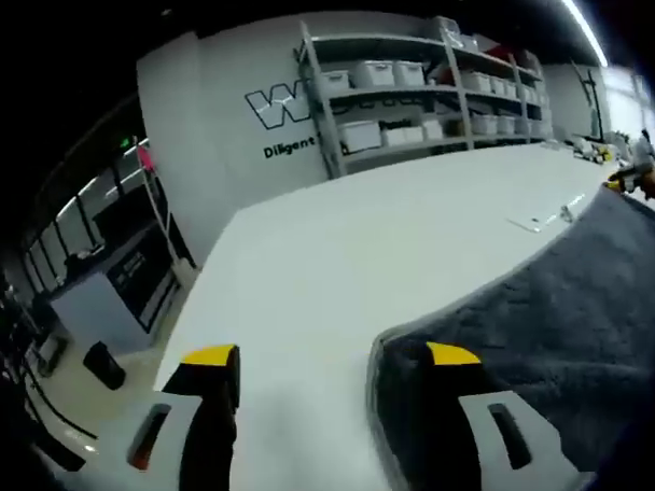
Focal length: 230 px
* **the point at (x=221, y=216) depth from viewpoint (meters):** 2.12
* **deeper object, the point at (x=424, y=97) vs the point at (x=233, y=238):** point at (x=424, y=97)
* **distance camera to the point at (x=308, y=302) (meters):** 0.21
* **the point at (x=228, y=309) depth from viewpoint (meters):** 0.23
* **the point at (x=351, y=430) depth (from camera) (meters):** 0.10
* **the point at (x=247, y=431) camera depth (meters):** 0.10
